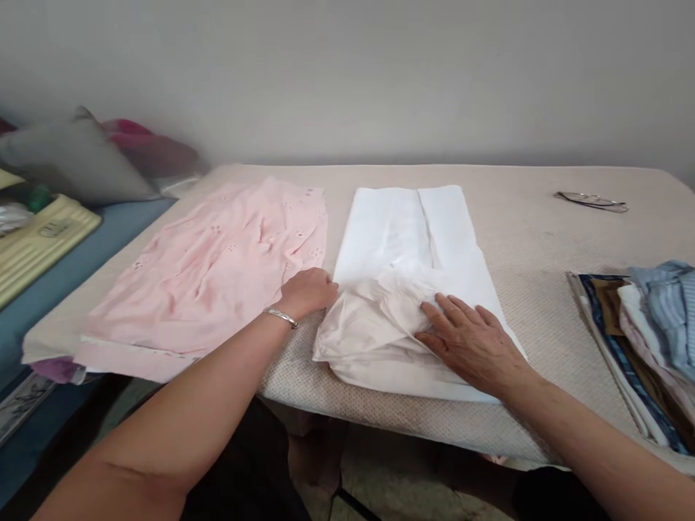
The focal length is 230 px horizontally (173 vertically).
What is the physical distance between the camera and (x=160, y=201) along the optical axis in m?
0.654

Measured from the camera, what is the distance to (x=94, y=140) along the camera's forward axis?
51.1cm

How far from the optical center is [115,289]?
0.414 m

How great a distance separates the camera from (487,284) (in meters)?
0.421

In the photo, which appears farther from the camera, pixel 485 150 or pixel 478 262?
pixel 485 150

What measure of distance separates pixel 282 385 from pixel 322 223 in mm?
426

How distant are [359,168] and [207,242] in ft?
1.656

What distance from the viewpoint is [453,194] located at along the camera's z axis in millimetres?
587

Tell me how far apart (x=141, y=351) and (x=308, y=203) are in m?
0.513

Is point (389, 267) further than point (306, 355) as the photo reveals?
Yes

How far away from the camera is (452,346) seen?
12.53 inches

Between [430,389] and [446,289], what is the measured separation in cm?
20.4

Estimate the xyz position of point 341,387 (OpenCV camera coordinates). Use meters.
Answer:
(-0.009, 0.240, 0.324)

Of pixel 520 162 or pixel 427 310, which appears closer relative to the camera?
pixel 427 310

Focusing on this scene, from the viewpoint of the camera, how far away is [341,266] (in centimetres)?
45.7

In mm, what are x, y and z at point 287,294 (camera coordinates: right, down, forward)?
(-86, 63, 319)

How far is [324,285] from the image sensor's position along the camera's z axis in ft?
1.150

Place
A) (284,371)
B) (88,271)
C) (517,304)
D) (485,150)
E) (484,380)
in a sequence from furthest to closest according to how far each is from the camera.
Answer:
(485,150) > (88,271) > (517,304) > (284,371) > (484,380)

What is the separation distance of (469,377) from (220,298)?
1.353ft

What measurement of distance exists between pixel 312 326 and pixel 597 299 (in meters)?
0.444

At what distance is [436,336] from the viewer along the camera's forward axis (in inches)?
13.61

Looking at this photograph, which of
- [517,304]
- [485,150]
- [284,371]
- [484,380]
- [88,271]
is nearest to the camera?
[484,380]

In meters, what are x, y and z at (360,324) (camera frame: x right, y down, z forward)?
(0.019, 0.133, 0.358)
